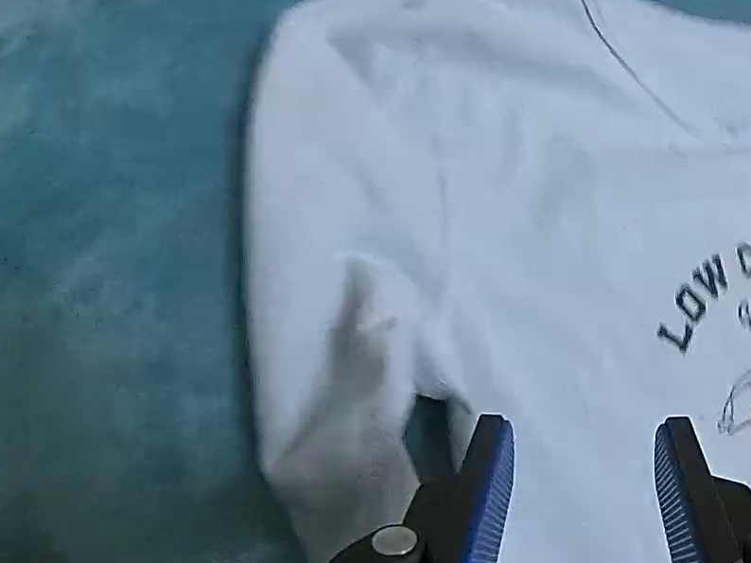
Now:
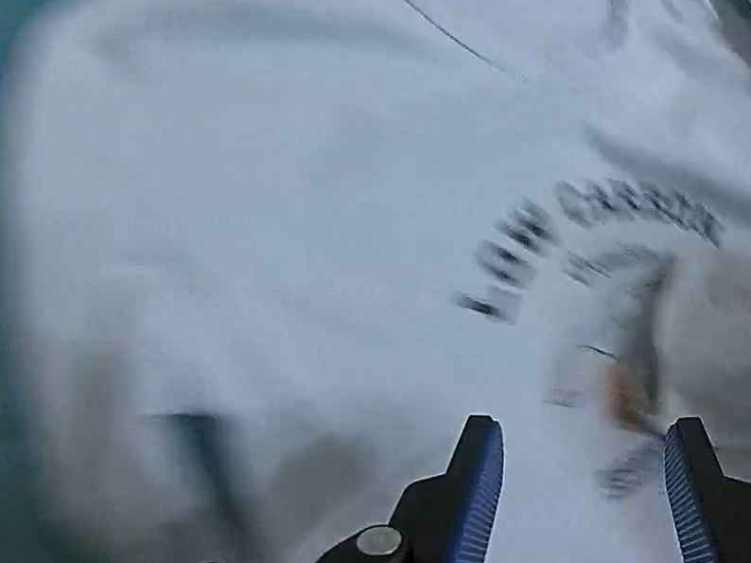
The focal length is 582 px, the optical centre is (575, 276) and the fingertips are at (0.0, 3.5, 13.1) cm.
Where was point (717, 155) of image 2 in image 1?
out of view
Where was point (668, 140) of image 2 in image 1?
out of view
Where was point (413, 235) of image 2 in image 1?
[622, 269]
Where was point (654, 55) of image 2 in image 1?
out of view
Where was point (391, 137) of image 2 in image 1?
[596, 174]
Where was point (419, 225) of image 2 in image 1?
[627, 262]
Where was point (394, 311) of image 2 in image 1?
[603, 333]
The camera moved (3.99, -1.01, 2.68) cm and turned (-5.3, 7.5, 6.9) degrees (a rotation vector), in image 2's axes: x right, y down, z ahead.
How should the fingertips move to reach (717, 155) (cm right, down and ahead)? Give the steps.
Match in image 1: out of view, so can't triangulate
Depth: about 26.7 cm
Right of the camera: about 6.7 cm
Down from the camera: about -5.7 cm
From the fingertips = (right, down, depth) - fingertips = (6.7, -5.7, 26.7) - (0.0, 3.5, 13.1) = (6.7, -9.2, 13.6) cm
Between the fingers? no
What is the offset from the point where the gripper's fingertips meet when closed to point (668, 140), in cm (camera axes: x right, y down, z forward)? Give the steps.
Match in image 1: out of view, so can't triangulate
Depth: about 25.9 cm
Right of the camera: about 4.2 cm
Down from the camera: about -6.2 cm
From the fingertips = (right, down, depth) - fingertips = (4.2, -6.2, 25.9) - (0.0, 3.5, 13.1) = (4.2, -9.7, 12.8) cm
Between the fingers? no
